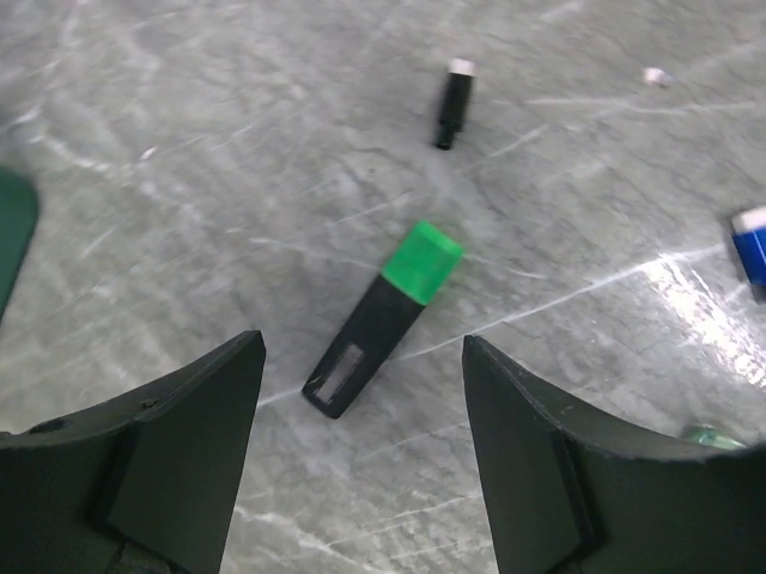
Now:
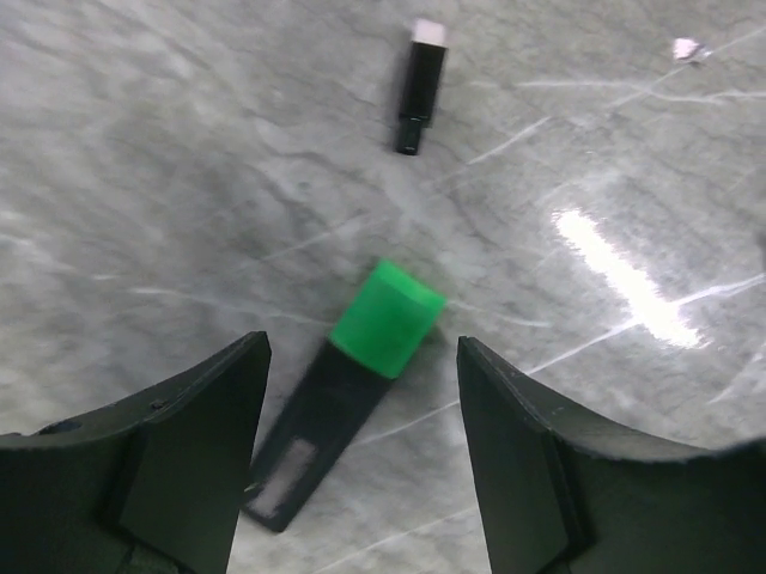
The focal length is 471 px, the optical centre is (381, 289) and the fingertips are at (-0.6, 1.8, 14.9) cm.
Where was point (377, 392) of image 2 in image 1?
[411, 313]
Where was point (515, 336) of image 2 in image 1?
[518, 284]
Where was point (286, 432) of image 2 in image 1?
[344, 340]
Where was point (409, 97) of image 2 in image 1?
[445, 110]
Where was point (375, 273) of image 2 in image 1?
[415, 228]
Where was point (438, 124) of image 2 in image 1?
[468, 130]
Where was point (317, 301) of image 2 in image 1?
[374, 252]
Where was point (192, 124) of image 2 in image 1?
[301, 130]
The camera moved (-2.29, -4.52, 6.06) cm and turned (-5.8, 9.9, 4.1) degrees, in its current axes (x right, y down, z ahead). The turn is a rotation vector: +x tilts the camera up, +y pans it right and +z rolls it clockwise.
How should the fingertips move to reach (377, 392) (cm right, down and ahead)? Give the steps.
Same point in image 1: (411, 313)
Lens distortion: small
Without the rotation = (411, 313) rotated by (5.8, -9.9, -4.1) degrees = (329, 266)
Disparity in y = 266 - 392 = -126 px
Pixels from centre = 266 - 289 = -23 px
Depth = (focal length · move down - pixels from centre · move ahead) / disparity = (471 · (-4.52) - (-23) · 6.06) / (-126) = (-2128.92 - (-139.38)) / (-126) = -1989.54 / (-126) = 15.8 cm
Right of the camera = (x - centre x) · depth / focal length = (377 - 381) · 15.8 / 471 = -0.1 cm
Down from the camera = (y - centre y) · depth / focal length = (392 - 289) · 15.8 / 471 = 3.5 cm
From the fingertips = (right, down, depth) - fingertips = (-0.1, 3.5, 15.8) - (-0.6, 1.8, 14.9) = (0.5, 1.7, 0.9) cm
Between the fingers? maybe
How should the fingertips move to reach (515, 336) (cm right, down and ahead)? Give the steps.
Same point in image 1: (518, 284)
Lens distortion: small
Without the rotation = (518, 284) rotated by (5.8, -9.9, -4.1) degrees = (431, 230)
Disparity in y = 230 - 336 = -106 px
Pixels from centre = 230 - 289 = -59 px
Depth = (focal length · move down - pixels from centre · move ahead) / disparity = (471 · (-4.52) - (-59) · 6.06) / (-106) = (-2128.92 - (-357.54)) / (-106) = -1771.38 / (-106) = 16.7 cm
Right of the camera = (x - centre x) · depth / focal length = (515 - 381) · 16.7 / 471 = 4.8 cm
Down from the camera = (y - centre y) · depth / focal length = (336 - 289) · 16.7 / 471 = 1.7 cm
From the fingertips = (right, down, depth) - fingertips = (4.8, 1.7, 16.7) - (-0.6, 1.8, 14.9) = (5.4, -0.1, 1.8) cm
Between the fingers? no
